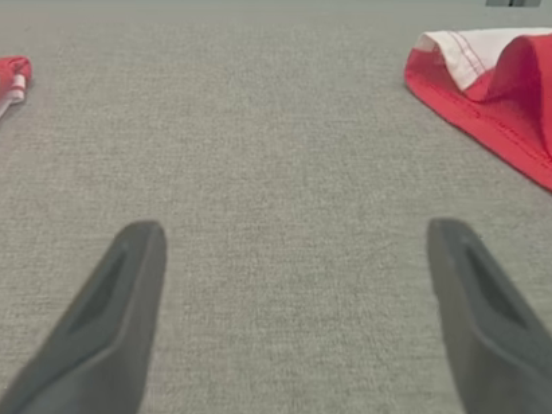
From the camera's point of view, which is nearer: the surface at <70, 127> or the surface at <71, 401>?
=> the surface at <71, 401>
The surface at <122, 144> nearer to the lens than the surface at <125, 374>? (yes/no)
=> no
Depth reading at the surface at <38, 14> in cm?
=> around 39.7cm
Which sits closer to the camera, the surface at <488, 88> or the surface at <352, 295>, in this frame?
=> the surface at <352, 295>
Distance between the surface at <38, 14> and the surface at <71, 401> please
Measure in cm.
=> around 37.1cm
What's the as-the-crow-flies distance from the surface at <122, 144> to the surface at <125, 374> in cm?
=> around 20.4cm
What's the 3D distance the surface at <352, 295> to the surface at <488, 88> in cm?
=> around 13.5cm
